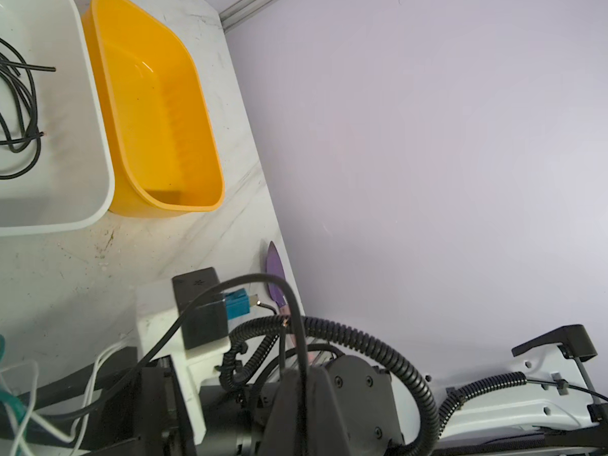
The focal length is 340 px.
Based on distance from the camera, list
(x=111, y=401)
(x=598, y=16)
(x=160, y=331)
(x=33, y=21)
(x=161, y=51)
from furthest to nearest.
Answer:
1. (x=598, y=16)
2. (x=161, y=51)
3. (x=33, y=21)
4. (x=111, y=401)
5. (x=160, y=331)

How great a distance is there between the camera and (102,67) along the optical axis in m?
0.326

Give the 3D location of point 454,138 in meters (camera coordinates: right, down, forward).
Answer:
(0.302, -0.170, 0.670)

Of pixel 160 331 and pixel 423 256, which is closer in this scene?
pixel 160 331

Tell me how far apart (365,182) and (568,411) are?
507 mm

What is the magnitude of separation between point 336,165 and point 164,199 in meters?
0.419

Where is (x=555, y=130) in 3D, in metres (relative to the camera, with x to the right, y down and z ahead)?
(0.461, -0.168, 0.608)

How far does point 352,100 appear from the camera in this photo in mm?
738

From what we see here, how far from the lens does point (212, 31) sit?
0.705 metres

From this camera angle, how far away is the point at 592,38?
0.572 metres

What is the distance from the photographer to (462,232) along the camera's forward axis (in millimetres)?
684

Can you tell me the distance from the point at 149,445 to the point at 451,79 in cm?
71.4

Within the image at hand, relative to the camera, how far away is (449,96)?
66.6 cm

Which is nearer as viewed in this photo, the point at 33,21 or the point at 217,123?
the point at 33,21

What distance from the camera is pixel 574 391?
1.035ft

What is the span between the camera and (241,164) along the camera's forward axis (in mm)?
665

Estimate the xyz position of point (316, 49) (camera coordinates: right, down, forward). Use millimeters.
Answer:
(30, -386, 757)

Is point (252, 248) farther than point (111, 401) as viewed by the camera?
Yes

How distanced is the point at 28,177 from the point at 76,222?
0.087 m

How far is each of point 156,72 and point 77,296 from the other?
315 millimetres

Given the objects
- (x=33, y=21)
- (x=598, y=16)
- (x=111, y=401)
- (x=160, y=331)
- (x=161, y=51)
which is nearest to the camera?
(x=160, y=331)

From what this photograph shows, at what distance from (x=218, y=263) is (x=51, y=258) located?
0.763 ft

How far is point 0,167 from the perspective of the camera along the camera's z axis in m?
0.285
